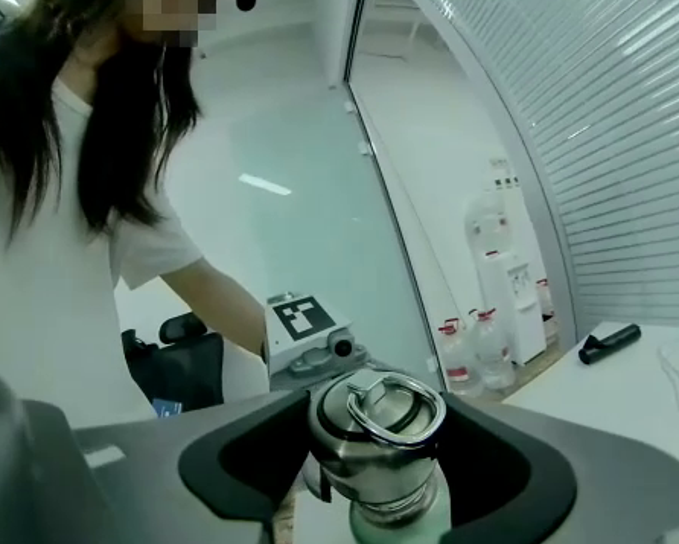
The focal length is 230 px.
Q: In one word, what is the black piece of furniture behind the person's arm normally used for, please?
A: Sitting
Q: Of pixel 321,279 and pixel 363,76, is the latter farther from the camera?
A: Yes.
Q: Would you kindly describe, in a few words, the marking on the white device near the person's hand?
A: A black and white square-patterned marker
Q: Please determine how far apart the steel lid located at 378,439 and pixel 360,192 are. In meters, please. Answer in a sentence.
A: I get 1.38 m.
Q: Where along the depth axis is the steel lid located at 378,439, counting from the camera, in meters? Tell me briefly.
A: Roughly 0.08 m from the viewpoint.
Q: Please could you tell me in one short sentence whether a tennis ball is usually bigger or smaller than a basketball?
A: A tennis ball is much smaller than a basketball.
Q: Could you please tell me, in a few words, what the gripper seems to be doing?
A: Gripping a bottle by its metal lid
